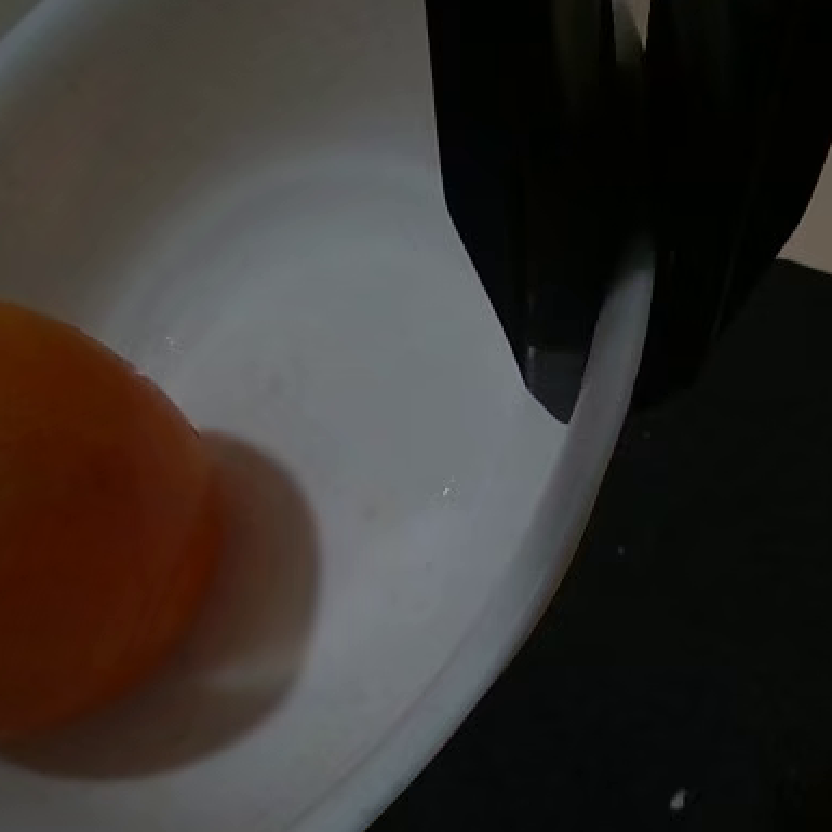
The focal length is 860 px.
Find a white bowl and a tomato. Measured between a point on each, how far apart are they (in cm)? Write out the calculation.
White bowl: pixel (186, 167), depth ~ 16.4 cm
Tomato: pixel (33, 526), depth ~ 11.3 cm
Gap in the image plane ~ 6.8 cm
Depth gap = 16.4 - 11.3 = 5.1 cm
Total distance = sqrt(gap in the image plane**2 + depth gap**2) = sqrt(6.8**2 + 5.1**2) = 8.5 cm
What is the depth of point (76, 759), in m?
0.13
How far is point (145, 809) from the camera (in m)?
0.12
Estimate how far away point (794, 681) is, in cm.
42.2
